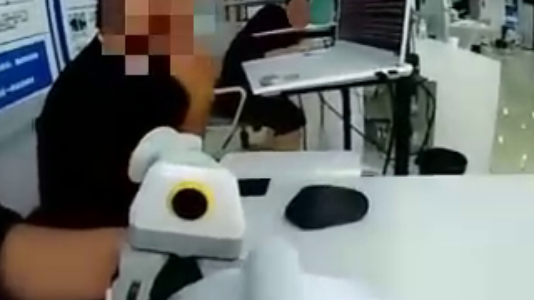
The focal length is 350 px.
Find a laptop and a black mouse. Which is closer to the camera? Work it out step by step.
Laptop: at (367, 50), depth ≈ 61.6 cm
Black mouse: at (319, 207), depth ≈ 42.2 cm
Comparison: 42.2 < 61.6
Closer to the camera: black mouse
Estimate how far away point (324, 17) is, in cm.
131.3
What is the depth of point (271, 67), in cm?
65.3
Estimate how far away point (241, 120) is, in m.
1.907
